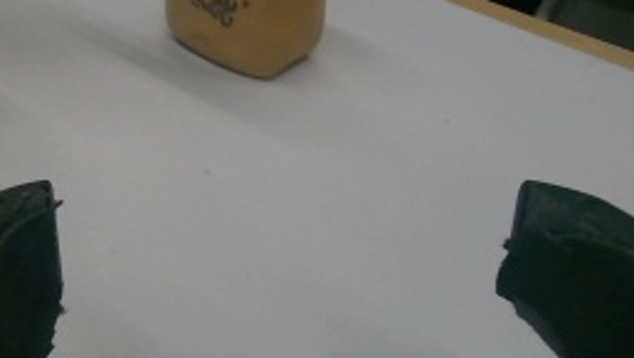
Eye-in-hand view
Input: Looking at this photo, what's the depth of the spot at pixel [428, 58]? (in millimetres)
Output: It's about 337 millimetres away.
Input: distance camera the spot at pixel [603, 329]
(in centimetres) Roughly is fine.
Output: Roughly 8 centimetres.
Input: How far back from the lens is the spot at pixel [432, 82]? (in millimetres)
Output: Roughly 313 millimetres from the viewpoint.
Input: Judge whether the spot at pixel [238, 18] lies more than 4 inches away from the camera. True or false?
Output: true
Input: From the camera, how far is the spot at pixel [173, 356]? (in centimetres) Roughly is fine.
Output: Looks like 15 centimetres.
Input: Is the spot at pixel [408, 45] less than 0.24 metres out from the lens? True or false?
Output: false
